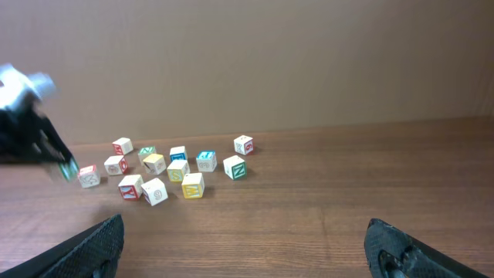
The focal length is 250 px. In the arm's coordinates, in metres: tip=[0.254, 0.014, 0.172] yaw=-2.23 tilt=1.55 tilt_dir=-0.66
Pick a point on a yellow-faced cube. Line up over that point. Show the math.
Yellow-faced cube: pixel (193, 184)
Spot straight below the gripper: below the image
Gap right in the image ≈ -0.100 m
Gap up in the image ≈ 0.265 m
Image right, in the arm's axes = (cos(yaw), sin(yaw)) = (cos(-2.23), sin(-2.23)) = (-0.612, -0.790)
Image up, in the arm's axes = (-sin(yaw), cos(yaw)) = (0.790, -0.612)
Move = gap right × image right + gap up × image up = -0.100 × (-0.612, -0.790) + 0.265 × (0.790, -0.612) = (0.271, -0.083) m
New position = tip + move = (0.254, 0.014) + (0.271, -0.083) = (0.525, -0.069) m
Distance to move = √(0.271² + (-0.083)²) = 0.283 m
Lined up already (within 0.02 m)? 0.283 ≥ 0.02, so no
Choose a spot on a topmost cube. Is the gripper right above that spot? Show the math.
Topmost cube: pixel (244, 142)
Spot straight below the gripper: below the image
Gap right in the image ≈ -0.019 m
Gap up in the image ≈ 0.400 m
Image right, in the arm's axes = (cos(yaw), sin(yaw)) = (cos(-2.23), sin(-2.23)) = (-0.612, -0.790)
Image up, in the arm's axes = (-sin(yaw), cos(yaw)) = (0.790, -0.612)
Move = gap right × image right + gap up × image up = -0.019 × (-0.612, -0.790) + 0.400 × (0.790, -0.612) = (0.328, -0.230) m
New position = tip + move = (0.254, 0.014) + (0.328, -0.230) = (0.582, -0.216) m
Distance to move = √(0.328² + (-0.230)²) = 0.401 m
Lined up (within 0.02 m)? 0.401 ≥ 0.02, so no
